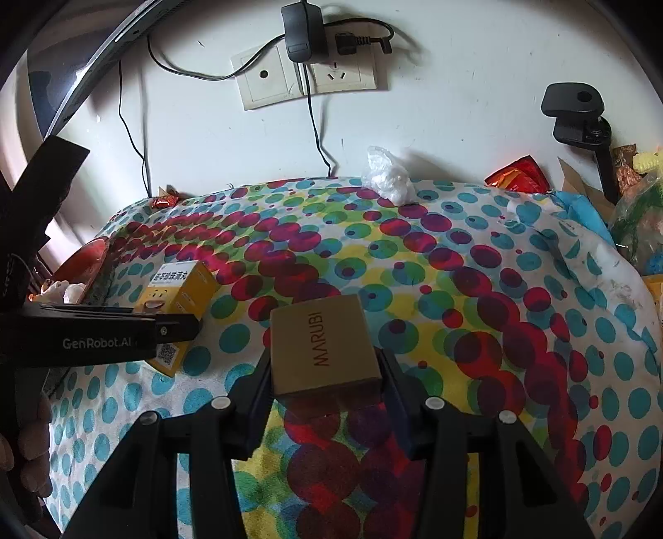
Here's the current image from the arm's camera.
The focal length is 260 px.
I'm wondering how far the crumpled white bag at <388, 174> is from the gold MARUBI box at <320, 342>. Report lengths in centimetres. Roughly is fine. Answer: ~19 centimetres
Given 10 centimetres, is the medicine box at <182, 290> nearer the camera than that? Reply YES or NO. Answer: NO
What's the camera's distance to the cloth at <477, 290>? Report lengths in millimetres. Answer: ~154 millimetres
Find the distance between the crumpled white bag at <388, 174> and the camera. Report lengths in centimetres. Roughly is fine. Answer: ~23 centimetres
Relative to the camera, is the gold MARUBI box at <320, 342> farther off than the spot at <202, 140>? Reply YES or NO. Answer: NO
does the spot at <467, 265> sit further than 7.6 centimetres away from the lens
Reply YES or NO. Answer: YES
